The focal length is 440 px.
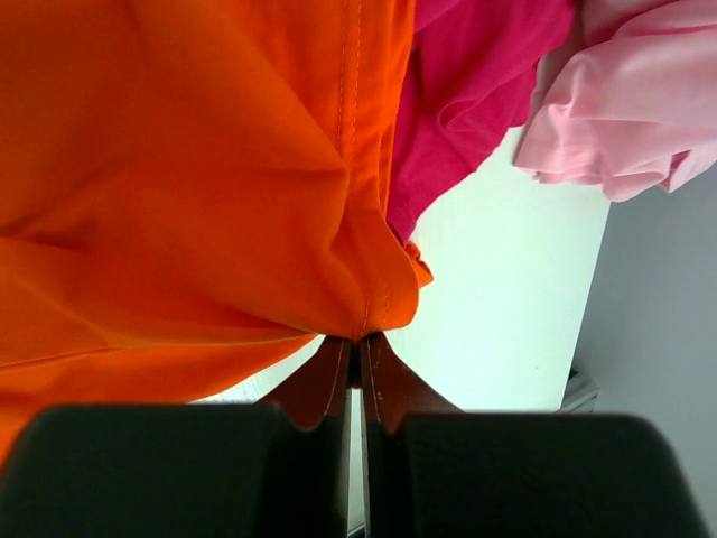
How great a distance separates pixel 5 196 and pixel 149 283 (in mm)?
61

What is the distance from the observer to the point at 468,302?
0.345 metres

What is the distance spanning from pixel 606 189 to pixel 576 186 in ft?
0.099

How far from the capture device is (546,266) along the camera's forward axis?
14.66 inches

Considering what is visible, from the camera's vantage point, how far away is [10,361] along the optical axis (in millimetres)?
189

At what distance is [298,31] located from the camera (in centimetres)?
15.3

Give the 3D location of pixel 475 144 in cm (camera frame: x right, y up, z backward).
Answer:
(6.6, 7.4, -24.8)

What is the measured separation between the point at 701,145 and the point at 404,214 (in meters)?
0.172

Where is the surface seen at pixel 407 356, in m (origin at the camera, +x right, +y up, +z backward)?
(0.037, -0.064, -0.341)

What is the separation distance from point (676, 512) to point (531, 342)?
41.7cm

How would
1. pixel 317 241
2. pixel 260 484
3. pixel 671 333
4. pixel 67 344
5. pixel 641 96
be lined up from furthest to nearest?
pixel 671 333
pixel 641 96
pixel 67 344
pixel 317 241
pixel 260 484

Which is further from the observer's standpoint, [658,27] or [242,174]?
[658,27]

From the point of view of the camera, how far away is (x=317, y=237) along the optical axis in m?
0.149

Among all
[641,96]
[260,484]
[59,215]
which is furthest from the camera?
[641,96]

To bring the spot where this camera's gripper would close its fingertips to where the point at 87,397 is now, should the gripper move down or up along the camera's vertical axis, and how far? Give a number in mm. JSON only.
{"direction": "down", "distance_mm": 44}

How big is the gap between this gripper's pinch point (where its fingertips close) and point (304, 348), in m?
0.146

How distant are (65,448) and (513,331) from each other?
0.398 metres

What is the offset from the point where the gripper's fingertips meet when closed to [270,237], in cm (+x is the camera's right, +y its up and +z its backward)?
(-3.1, 3.1, -0.7)

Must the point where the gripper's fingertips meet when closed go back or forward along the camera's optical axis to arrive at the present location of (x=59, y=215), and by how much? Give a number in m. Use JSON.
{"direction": "forward", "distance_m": 0.020}

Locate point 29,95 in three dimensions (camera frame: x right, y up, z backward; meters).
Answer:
(-0.116, 0.063, -0.152)

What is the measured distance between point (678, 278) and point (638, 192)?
5.70 inches

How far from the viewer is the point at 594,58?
0.240 m

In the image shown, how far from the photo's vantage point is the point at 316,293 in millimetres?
144

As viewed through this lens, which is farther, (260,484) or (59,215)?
(59,215)

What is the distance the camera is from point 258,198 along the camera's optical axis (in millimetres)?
161

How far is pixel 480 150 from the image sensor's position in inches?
9.99

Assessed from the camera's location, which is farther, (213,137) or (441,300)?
(441,300)
